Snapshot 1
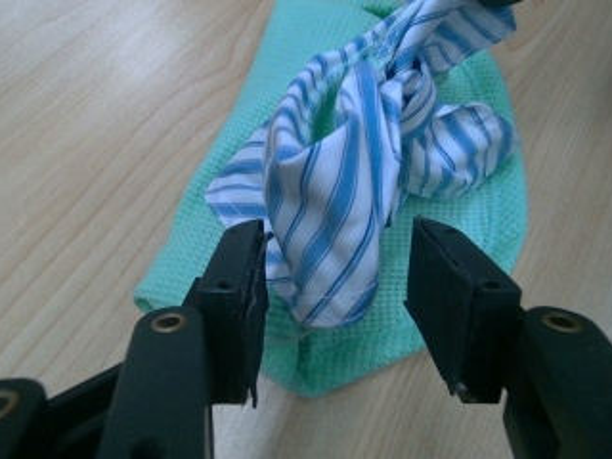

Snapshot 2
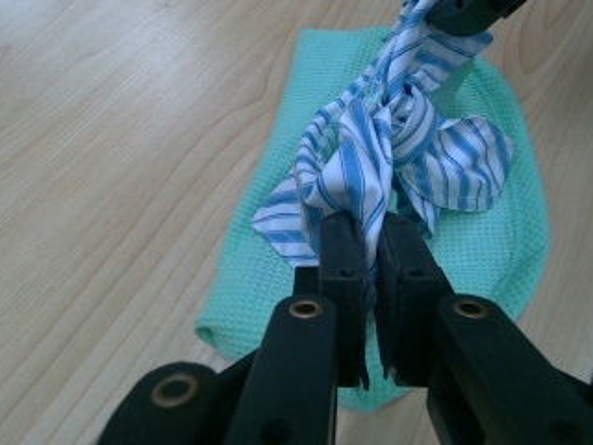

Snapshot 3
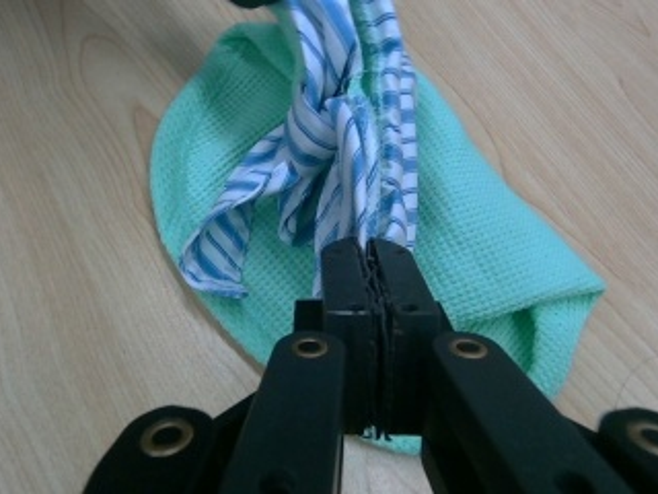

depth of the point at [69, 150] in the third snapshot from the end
Approx. 18.4 centimeters.

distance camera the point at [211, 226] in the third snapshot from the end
Approx. 15.6 centimeters.

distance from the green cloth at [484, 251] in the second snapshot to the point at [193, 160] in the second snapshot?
Approx. 14.0 centimeters.

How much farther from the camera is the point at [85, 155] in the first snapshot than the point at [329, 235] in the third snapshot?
6.6 centimeters.

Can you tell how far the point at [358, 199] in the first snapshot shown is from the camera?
Approx. 9.1 centimeters.

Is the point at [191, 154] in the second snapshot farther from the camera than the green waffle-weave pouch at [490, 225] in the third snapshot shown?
Yes.

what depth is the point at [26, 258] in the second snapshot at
Approx. 18.2 centimeters.

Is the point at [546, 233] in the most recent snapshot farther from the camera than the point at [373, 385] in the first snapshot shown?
Yes.

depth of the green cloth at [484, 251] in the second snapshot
Approx. 16.2 centimeters.

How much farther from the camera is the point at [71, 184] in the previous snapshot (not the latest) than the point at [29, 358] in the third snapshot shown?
6.7 centimeters.

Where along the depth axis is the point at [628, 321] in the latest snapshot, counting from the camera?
Approx. 17.8 centimeters.

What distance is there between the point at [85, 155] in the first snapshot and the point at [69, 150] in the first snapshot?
Approx. 0.9 centimeters.

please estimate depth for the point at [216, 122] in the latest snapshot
Approx. 17.3 centimeters.

